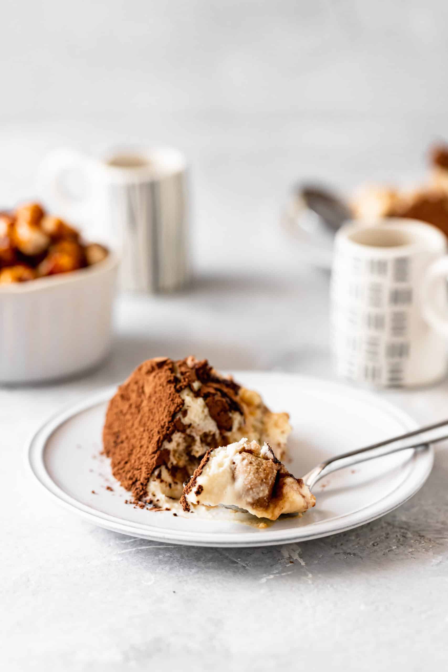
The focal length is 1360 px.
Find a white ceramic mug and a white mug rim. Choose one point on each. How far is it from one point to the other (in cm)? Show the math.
White ceramic mug: pixel (127, 209), depth ≈ 80.3 cm
White mug rim: pixel (150, 166), depth ≈ 84.6 cm
Offset in the image plane ≈ 3.3 cm
Depth offset = 84.6 - 80.3 = 4.3 cm
Straight-line distance = √(offset in the image plane² + depth offset²) = √(3.3² + 4.3²) = 5.4 cm
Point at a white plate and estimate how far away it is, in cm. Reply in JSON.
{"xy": [310, 445], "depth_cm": 61.1}
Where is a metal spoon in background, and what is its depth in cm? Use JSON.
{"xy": [325, 205], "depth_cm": 86.5}
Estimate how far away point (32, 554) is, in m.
0.571
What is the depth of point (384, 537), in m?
0.573
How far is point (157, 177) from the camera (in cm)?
80.1
